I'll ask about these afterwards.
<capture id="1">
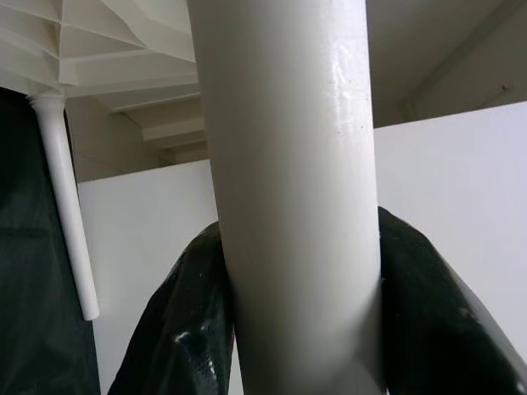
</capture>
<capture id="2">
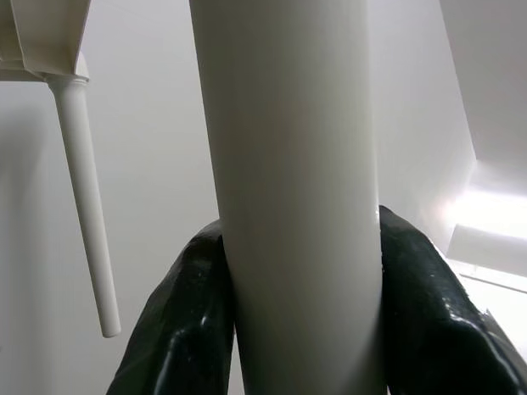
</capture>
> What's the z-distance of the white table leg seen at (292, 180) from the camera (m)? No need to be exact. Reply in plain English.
The z-distance from the camera to the white table leg seen at (292, 180) is 0.06 m.
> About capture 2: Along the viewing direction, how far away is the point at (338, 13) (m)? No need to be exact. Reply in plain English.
The distance between the lens and the point at (338, 13) is 0.05 m.
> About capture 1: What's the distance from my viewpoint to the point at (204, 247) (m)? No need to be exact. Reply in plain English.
From the lens, the point at (204, 247) is about 0.07 m away.
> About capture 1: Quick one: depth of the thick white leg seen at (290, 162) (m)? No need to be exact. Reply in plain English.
The camera is separated from the thick white leg seen at (290, 162) by 0.06 m.
